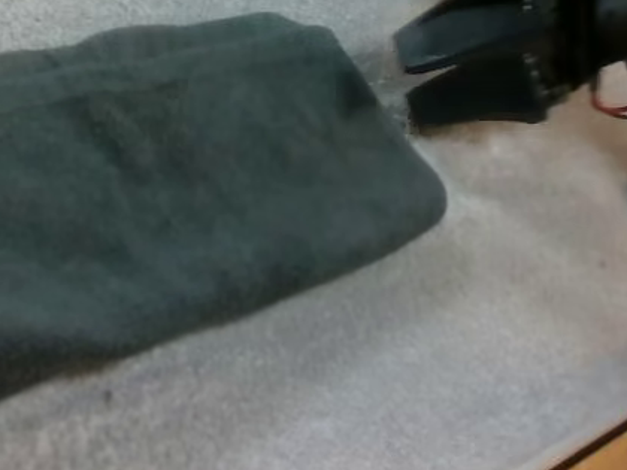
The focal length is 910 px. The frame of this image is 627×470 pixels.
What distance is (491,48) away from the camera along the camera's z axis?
16.79 inches

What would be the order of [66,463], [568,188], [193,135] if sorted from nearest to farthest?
[66,463] < [193,135] < [568,188]

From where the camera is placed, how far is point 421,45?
17.24 inches

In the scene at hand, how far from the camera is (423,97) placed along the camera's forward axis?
491 mm

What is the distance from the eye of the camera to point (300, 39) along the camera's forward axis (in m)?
0.470

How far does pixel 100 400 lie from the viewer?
332 millimetres

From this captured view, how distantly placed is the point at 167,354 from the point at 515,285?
0.215 meters

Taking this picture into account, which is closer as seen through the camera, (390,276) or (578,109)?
(390,276)

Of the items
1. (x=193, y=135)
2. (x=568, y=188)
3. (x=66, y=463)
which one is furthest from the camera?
(x=568, y=188)

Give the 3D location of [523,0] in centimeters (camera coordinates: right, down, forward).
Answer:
(9.7, -10.8, 42.2)

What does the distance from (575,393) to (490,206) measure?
11.0cm

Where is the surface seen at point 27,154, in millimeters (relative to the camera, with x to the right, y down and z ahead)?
(-112, -32, 357)

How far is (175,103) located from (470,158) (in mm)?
188

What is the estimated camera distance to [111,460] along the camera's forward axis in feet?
1.064

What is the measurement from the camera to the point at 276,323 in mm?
391

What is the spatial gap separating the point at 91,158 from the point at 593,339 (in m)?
0.295

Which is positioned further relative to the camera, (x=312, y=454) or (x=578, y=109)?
(x=578, y=109)

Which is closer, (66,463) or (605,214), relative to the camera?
(66,463)

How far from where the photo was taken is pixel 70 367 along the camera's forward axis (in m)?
0.331

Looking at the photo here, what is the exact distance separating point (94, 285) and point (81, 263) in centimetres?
1.0

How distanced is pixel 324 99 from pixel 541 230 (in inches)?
6.07

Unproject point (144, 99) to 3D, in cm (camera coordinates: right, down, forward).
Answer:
(-7.4, -6.0, 39.9)

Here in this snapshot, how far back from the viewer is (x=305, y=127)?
1.469 feet
